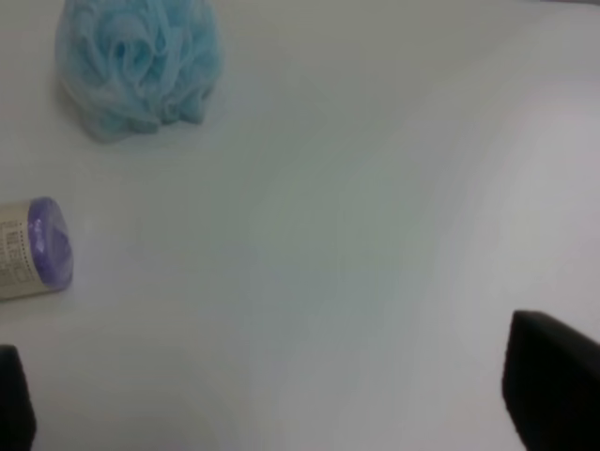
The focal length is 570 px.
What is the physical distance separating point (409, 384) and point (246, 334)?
4.44 inches

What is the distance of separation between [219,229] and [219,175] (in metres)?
0.05

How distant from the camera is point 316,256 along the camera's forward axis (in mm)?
426

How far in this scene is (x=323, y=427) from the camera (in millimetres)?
356

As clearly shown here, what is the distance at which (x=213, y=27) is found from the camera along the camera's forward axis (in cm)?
47.1

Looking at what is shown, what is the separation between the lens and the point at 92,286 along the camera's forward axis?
1.337ft

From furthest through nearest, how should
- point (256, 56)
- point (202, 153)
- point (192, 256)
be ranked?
1. point (256, 56)
2. point (202, 153)
3. point (192, 256)

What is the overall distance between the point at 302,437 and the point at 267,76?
0.32 metres

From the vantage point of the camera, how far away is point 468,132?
0.50 metres

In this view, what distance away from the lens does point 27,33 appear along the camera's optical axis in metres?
0.55

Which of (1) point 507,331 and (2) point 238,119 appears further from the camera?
(2) point 238,119

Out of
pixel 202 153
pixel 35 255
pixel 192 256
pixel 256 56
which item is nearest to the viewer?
pixel 35 255

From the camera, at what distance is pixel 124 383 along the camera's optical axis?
369 mm

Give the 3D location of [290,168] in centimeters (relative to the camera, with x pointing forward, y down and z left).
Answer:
(47.2, -4.7, 0.8)

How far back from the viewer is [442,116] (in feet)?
1.68

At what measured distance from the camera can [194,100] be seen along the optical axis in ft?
1.57

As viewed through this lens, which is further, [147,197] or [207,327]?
[147,197]

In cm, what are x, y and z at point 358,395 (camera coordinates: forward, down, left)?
(36.8, 10.9, -3.7)

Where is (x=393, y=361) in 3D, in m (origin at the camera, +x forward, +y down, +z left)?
(0.381, 0.090, -0.062)

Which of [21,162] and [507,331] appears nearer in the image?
[507,331]

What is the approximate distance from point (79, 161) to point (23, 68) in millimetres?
127

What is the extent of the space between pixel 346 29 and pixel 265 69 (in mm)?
98

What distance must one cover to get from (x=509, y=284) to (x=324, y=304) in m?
0.14
